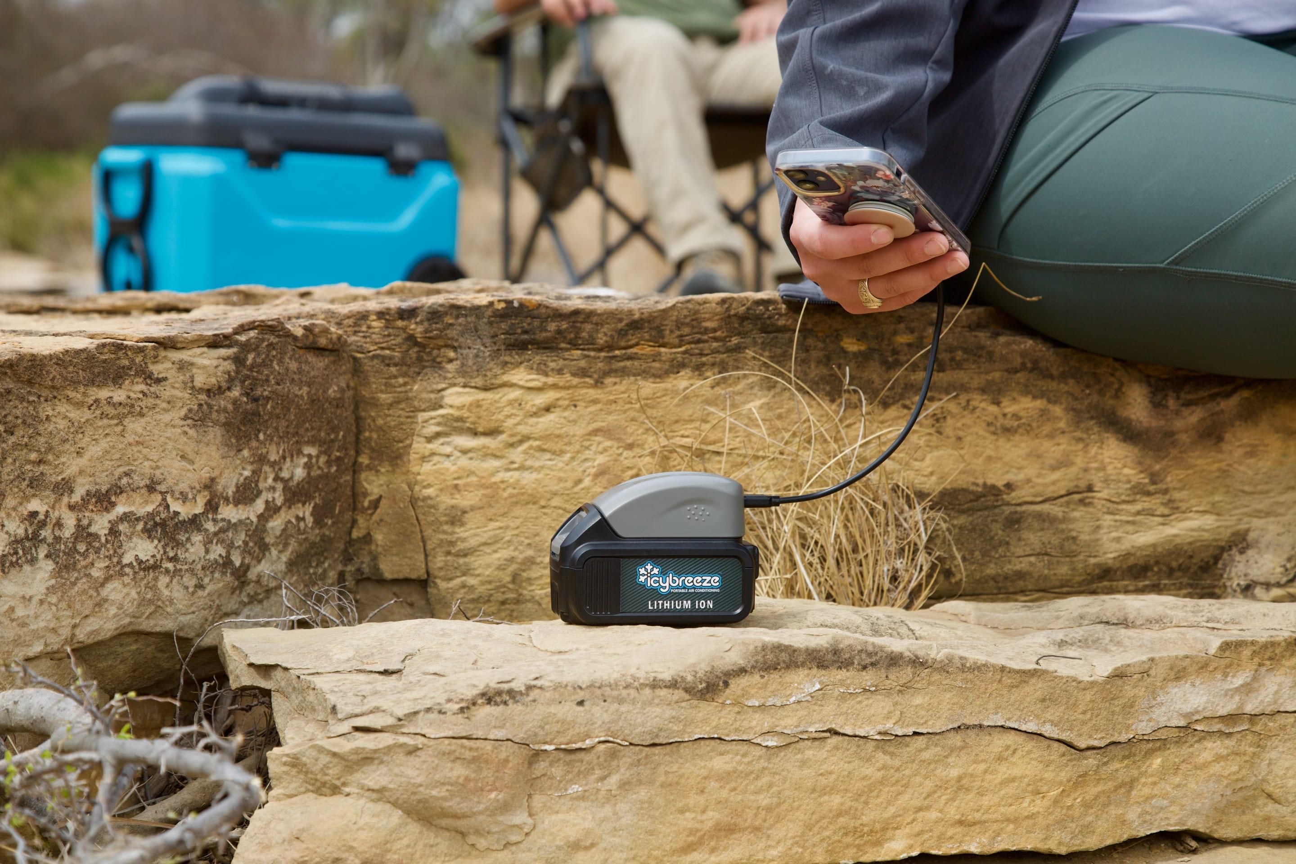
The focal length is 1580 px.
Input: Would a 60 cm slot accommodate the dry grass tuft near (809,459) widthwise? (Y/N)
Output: Y
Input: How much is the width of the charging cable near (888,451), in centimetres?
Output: About 0.4 cm across.
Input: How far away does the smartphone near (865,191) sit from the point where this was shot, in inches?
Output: 38.8 in from the camera.
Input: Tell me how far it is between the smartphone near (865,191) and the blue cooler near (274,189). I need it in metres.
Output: My estimate is 1.292 m.
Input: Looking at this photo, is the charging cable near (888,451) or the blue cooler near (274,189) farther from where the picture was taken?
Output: The blue cooler is the more distant one.
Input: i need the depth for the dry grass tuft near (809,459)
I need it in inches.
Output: About 48.7 in.
